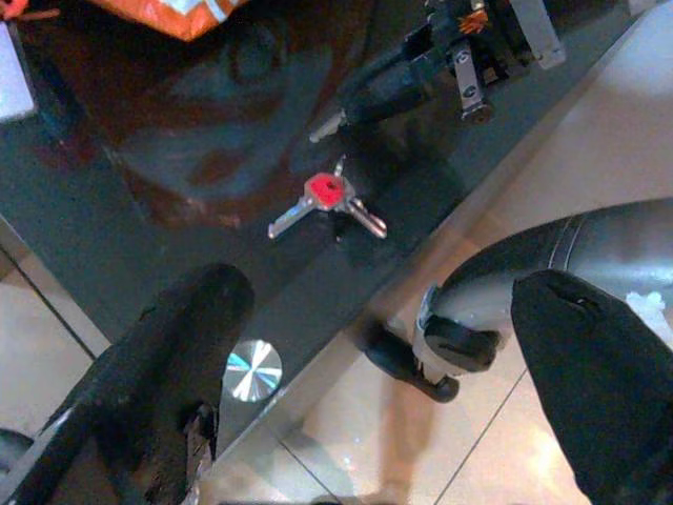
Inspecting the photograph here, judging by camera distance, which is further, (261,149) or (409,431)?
(409,431)

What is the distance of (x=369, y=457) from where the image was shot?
2.291 ft

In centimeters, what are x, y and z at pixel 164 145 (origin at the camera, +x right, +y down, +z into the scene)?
(-9.7, -6.0, 23.8)

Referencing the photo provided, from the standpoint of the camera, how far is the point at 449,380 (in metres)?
0.741

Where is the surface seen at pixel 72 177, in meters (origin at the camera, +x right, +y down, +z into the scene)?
(-0.140, -0.041, 0.224)

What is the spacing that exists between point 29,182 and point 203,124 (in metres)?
0.093

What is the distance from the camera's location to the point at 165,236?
21.5cm

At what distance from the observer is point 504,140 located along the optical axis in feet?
0.824

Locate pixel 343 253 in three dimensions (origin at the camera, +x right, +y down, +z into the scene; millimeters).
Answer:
(2, -1, 218)

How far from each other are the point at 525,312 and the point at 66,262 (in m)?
0.206

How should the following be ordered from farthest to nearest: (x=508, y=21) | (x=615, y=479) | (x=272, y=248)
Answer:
(x=272, y=248) → (x=508, y=21) → (x=615, y=479)

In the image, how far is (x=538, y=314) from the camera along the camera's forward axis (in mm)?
89

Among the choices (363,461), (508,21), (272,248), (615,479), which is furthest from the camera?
(363,461)

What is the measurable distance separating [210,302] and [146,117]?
0.203 m

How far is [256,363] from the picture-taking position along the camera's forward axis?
7.63 inches

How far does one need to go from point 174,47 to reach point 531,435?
75.9 centimetres

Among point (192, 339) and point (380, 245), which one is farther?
point (380, 245)

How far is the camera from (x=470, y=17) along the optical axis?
175mm

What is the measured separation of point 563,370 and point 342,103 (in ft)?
0.639

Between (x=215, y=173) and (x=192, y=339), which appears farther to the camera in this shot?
(x=215, y=173)

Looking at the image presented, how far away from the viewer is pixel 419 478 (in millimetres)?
691

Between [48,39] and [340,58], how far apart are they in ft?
0.574

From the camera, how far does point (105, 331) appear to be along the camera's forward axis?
0.196 meters
